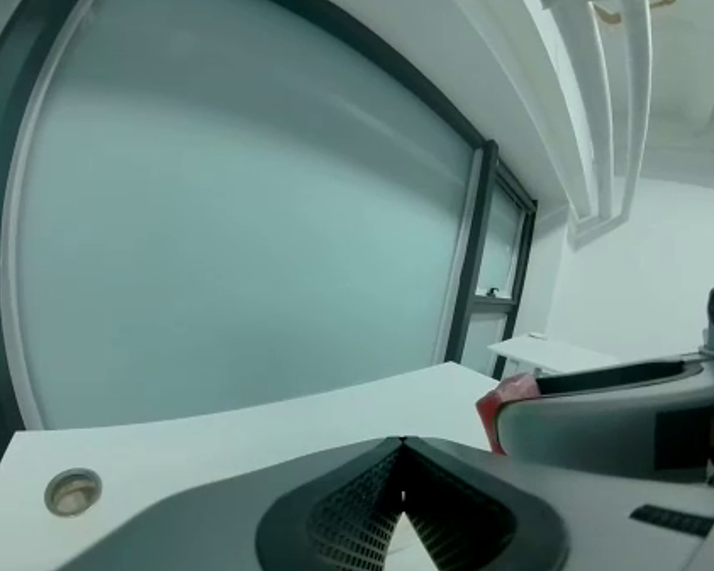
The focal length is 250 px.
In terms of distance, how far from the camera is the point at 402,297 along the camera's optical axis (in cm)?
102.7

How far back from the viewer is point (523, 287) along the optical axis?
170.0 cm

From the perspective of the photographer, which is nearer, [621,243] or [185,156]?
[185,156]

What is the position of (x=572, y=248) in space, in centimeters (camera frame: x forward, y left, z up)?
(208.1, -218.0, 45.1)

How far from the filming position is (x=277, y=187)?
660mm

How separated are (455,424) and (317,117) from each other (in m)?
0.83

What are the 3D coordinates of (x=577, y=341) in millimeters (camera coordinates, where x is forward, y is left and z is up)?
(1987, -2239, -530)

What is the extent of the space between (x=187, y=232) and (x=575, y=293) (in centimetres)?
302.2

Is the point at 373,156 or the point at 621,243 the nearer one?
the point at 373,156

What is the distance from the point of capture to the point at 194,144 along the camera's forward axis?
1.703 ft

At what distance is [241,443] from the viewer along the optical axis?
0.920 feet

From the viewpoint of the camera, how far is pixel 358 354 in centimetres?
92.7

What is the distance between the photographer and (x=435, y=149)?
1.00 meters

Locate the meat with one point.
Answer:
(507, 395)

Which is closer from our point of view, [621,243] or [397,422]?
[397,422]

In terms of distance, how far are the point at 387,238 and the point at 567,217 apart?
1533mm

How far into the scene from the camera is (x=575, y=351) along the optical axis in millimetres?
1036

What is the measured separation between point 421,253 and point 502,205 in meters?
0.86
